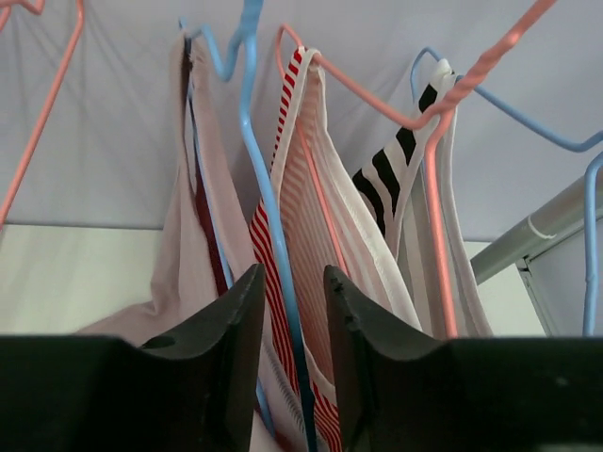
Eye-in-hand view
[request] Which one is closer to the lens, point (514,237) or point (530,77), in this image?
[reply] point (514,237)
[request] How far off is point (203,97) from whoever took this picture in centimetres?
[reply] 23.3 centimetres
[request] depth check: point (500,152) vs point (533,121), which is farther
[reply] point (500,152)
